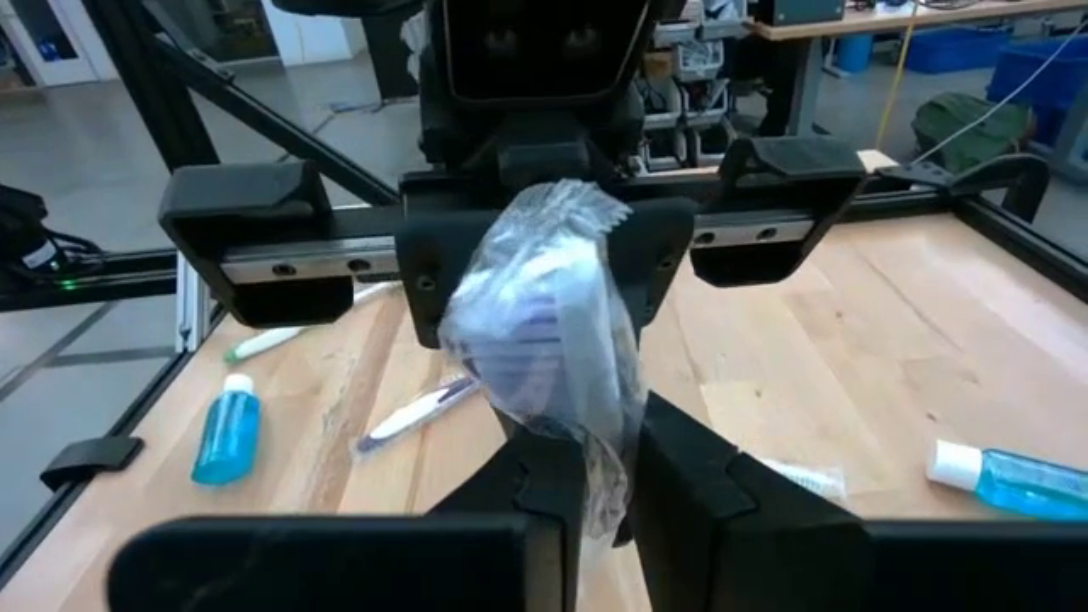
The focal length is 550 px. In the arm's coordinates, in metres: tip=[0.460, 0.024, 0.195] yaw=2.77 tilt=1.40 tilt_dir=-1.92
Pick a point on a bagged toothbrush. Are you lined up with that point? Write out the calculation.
Bagged toothbrush: at (534, 330)
Going straight down, the gripper lands at: (599, 401)
Gap right in the image ≈ -0.009 m
Gap up in the image ≈ -0.013 m (measured parallel to the ground, though from here the point appears above the landing spot)
Image right, in the arm's axes = (cos(yaw), sin(yaw)) = (cos(2.77), sin(2.77)) = (-0.932, 0.363)
Image up, in the arm's axes = (-sin(yaw), cos(yaw)) = (-0.363, -0.932)
Move = gap right · image right + gap up · image up = -0.009 · (-0.932, 0.363) + (-0.013) · (-0.363, -0.932) = (0.013, 0.009) m
Goal = tip + move = (0.460, 0.024) + (0.013, 0.009) = (0.473, 0.033) m
Distance to move = √(0.013² + 0.009²) = 0.016 m
Lined up (within 0.02 m)? 0.016 < 0.02, so yes
